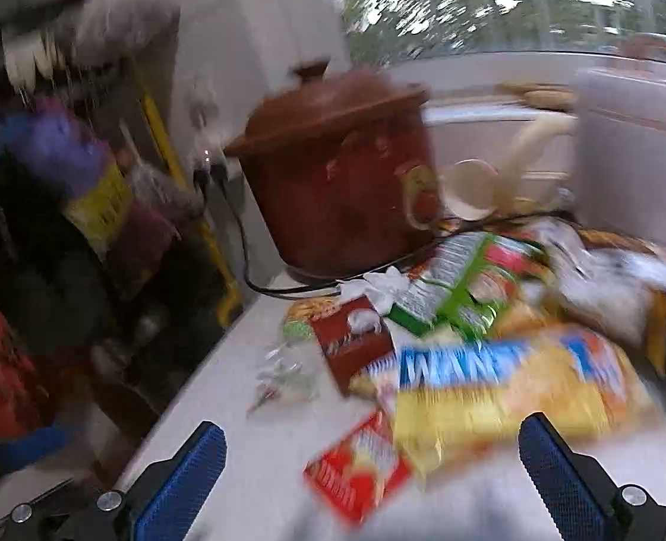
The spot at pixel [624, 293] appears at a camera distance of 18.3 centimeters.
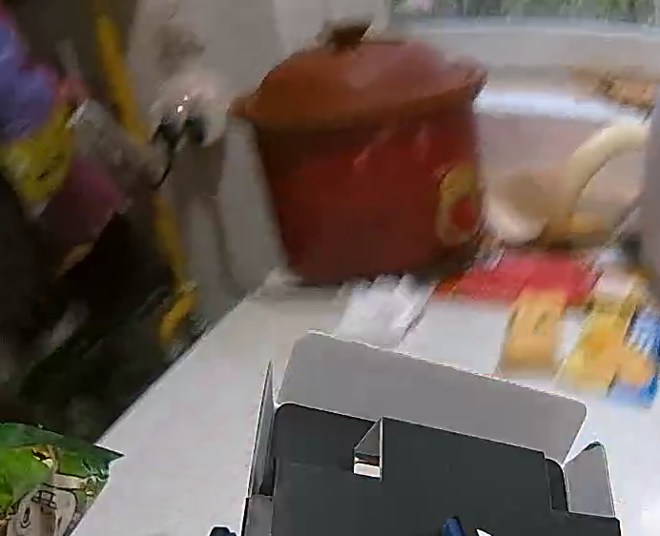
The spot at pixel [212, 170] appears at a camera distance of 83.5 centimeters.
